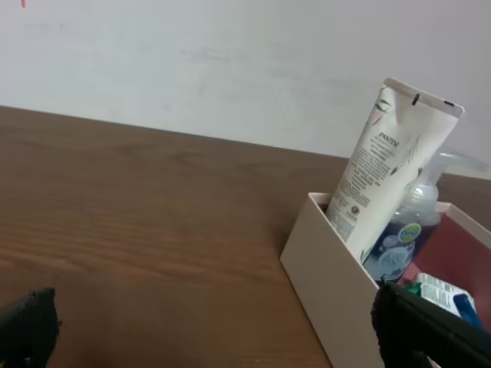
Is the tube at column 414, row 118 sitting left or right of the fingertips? Right
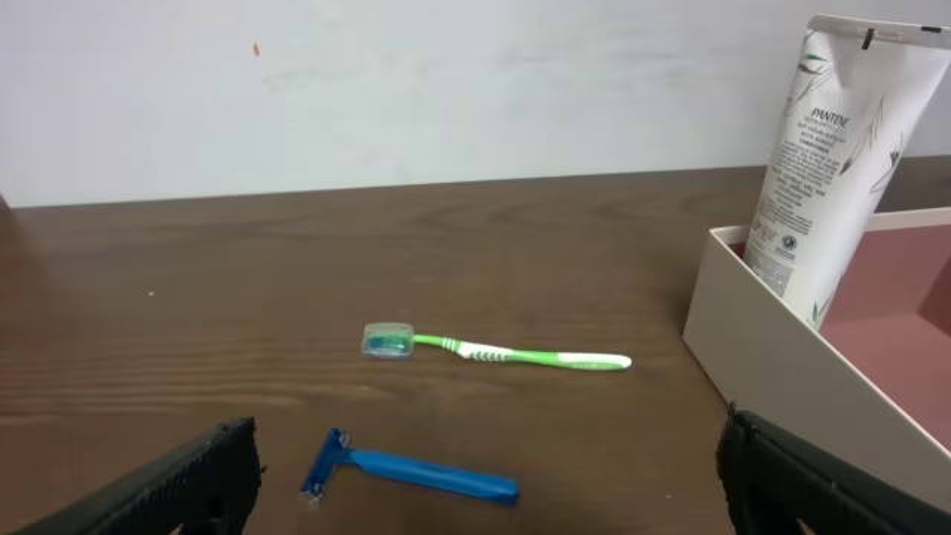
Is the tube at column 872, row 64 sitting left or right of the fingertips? Right
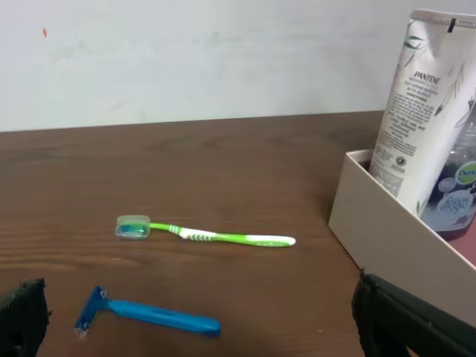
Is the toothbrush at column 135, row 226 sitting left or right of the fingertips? Left
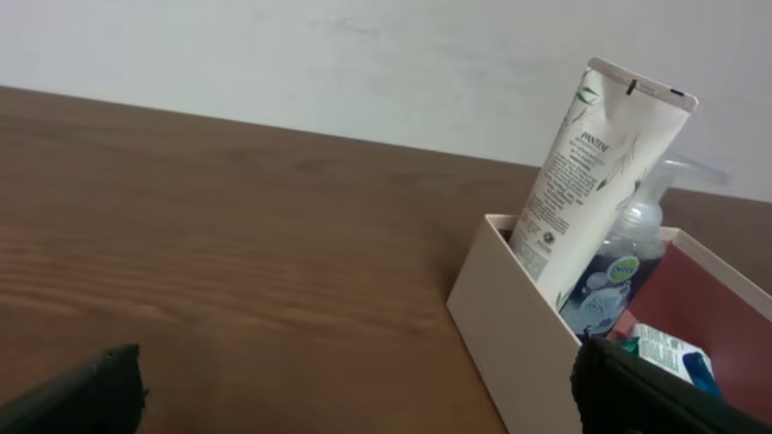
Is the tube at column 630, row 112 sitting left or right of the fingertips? Right
